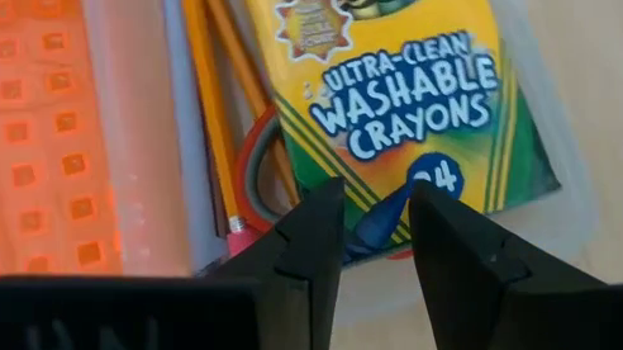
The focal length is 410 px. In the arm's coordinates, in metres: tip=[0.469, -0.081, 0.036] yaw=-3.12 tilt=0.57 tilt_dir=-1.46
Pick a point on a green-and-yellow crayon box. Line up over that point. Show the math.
Green-and-yellow crayon box: pixel (388, 74)
Where the gripper would land: (376, 200)
Offset right in the image: about 0.004 m
Offset up in the image: about 0.034 m
Image right, in the arm's axes = (cos(yaw), sin(yaw)) = (cos(-3.12), sin(-3.12)) = (-1.000, -0.022)
Image up, in the arm's axes = (-sin(yaw), cos(yaw)) = (0.022, -1.000)
Move = offset right * image right + offset up * image up = 0.004 * (-1.000, -0.022) + 0.034 * (0.022, -1.000) = (-0.003, -0.034) m
Goal = tip + move = (0.469, -0.081) + (-0.003, -0.034) = (0.466, -0.115) m
Length of the move = sqrt((-0.003)^2 + (-0.034)^2) = 0.034 m
Lined up before moving (within 0.02 m)? 0.034 >= 0.02, so no
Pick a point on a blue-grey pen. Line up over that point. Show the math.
Blue-grey pen: pixel (181, 86)
Where the gripper would land: (376, 200)
Offset right in the image: about -0.071 m
Offset up in the image: about 0.044 m
Image right, in the arm's axes = (cos(yaw), sin(yaw)) = (cos(-3.12), sin(-3.12)) = (-1.000, -0.022)
Image up, in the arm's axes = (-sin(yaw), cos(yaw)) = (0.022, -1.000)
Move = offset right * image right + offset up * image up = -0.071 * (-1.000, -0.022) + 0.044 * (0.022, -1.000) = (0.072, -0.042) m
Goal = tip + move = (0.469, -0.081) + (0.072, -0.042) = (0.541, -0.123) m
Length of the move = sqrt(0.072^2 + (-0.042)^2) = 0.083 m
Lined up before moving (within 0.02 m)? 0.083 >= 0.02, so no
